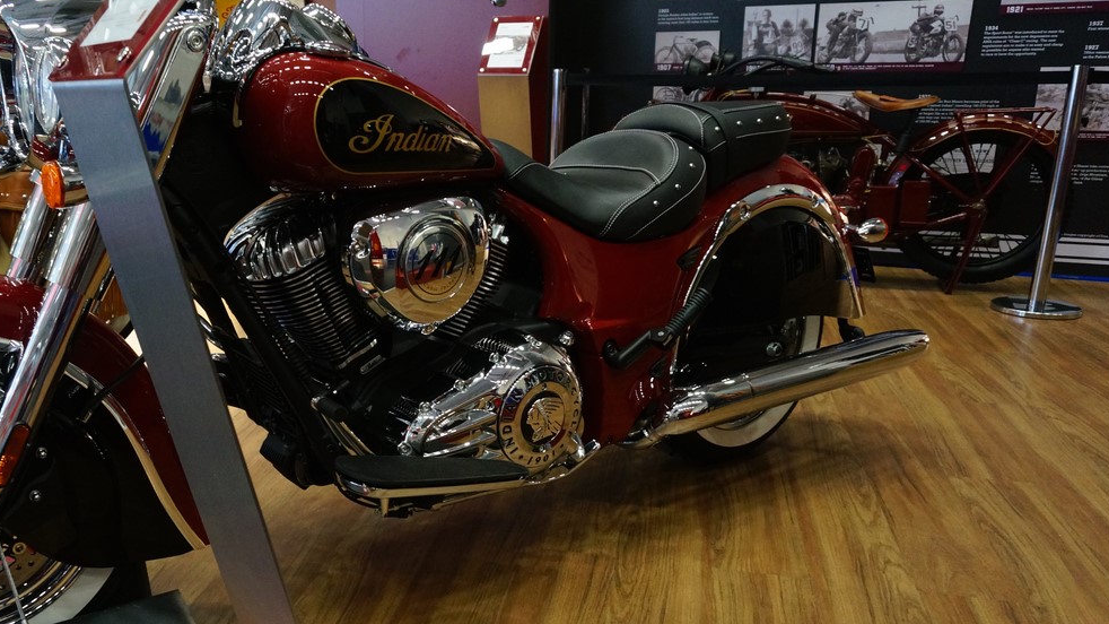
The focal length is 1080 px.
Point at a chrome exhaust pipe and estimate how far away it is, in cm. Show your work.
Location: (783, 382)
Edges: (632, 436), (925, 338)
Size in pixels = √((925 − 632)² + (436 − 338)²) = 309 px
Real size ≈ 63.0 cm
Distance from the camera = focal length × real size / size in pixels = 1080 × 63.0 / 309 = 220.2 cm
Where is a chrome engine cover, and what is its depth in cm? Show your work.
Location: (506, 410)
Edges: (400, 444), (579, 388)
Size in pixels = √((579 − 400)² + (444 − 388)²) = 188 px
Real size ≈ 32.2 cm
Distance from the camera = focal length × real size / size in pixels = 1080 × 32.2 / 188 = 185.0 cm
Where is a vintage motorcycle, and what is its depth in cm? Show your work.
Location: (919, 172)
Edges: (684, 68), (1040, 224)
Size in pixels = √((1040 − 684)² + (224 − 68)²) = 389 px
Real size ≈ 154.2 cm
Distance from the camera = focal length × real size / size in pixels = 1080 × 154.2 / 389 = 428.1 cm
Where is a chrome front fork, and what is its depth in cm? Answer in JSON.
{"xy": [34, 363], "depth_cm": 139.9}
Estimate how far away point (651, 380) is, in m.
2.10
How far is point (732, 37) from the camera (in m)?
4.84
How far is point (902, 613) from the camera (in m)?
1.91
